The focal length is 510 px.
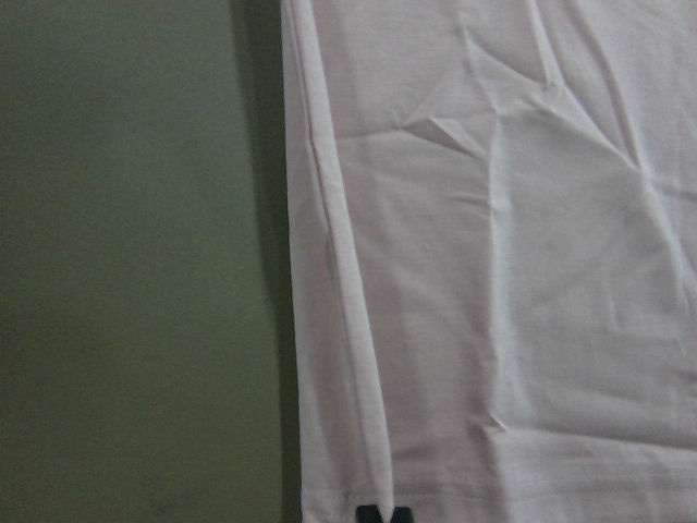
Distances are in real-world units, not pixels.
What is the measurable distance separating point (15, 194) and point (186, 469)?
105 mm

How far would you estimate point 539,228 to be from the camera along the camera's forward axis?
0.20m

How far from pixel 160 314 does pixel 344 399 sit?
0.220ft

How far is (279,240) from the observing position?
0.584 ft

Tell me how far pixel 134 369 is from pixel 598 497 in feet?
0.58

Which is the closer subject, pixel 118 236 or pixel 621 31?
pixel 118 236

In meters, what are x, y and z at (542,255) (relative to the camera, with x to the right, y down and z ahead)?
(0.076, -0.004, 0.198)

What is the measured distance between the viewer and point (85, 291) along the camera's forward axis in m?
0.16

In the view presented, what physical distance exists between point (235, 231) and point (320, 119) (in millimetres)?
51

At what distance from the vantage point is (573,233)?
20.1 centimetres

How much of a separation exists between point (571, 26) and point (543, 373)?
142mm

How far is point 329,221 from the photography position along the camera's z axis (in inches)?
6.84

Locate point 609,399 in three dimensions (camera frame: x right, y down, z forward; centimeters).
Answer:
(10.2, 5.3, 19.8)

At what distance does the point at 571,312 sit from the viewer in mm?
198

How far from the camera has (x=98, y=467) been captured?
0.16m

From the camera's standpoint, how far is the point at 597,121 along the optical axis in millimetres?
208

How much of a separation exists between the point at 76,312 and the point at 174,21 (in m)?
0.10

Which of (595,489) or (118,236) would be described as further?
(595,489)

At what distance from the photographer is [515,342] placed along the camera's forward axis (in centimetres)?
19.2

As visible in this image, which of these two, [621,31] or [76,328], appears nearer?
[76,328]

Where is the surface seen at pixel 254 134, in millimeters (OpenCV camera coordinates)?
(-34, -46, 180)
